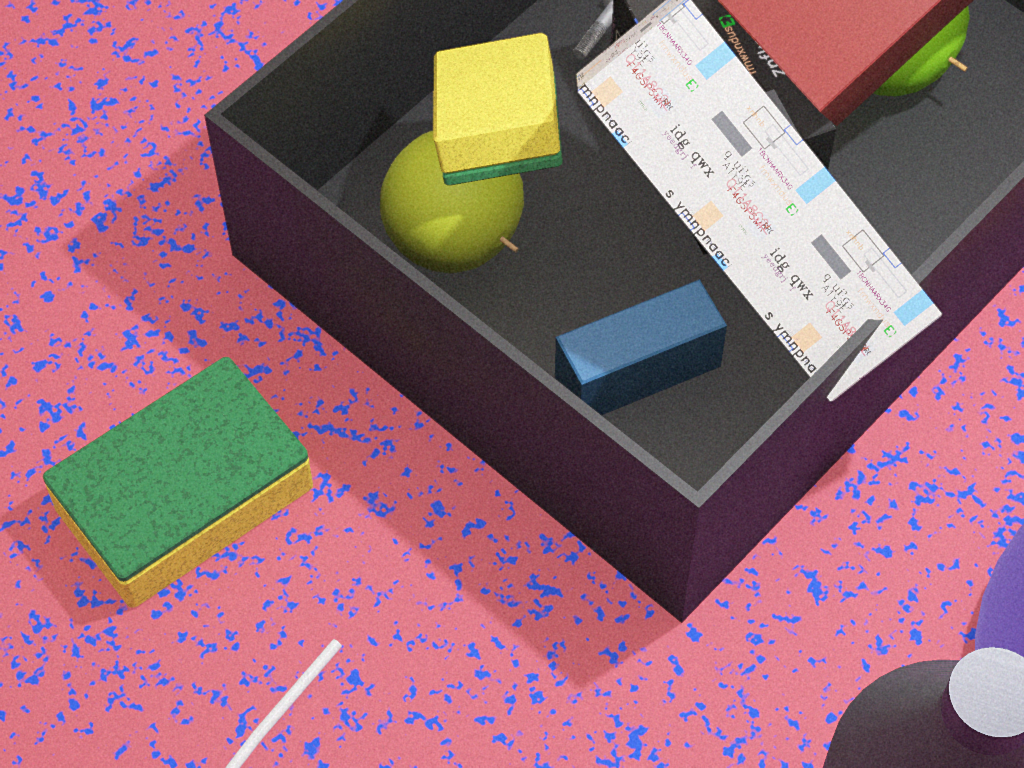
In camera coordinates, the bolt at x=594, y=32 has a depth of 1226 mm.
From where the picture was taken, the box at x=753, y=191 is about 1004 mm away.
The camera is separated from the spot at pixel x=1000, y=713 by 721 mm.
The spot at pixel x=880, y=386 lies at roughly 1088 mm from the camera.
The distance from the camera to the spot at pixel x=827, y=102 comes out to 1082 mm.
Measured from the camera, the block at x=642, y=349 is 1095 mm away.
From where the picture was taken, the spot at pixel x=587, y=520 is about 1071 mm away.
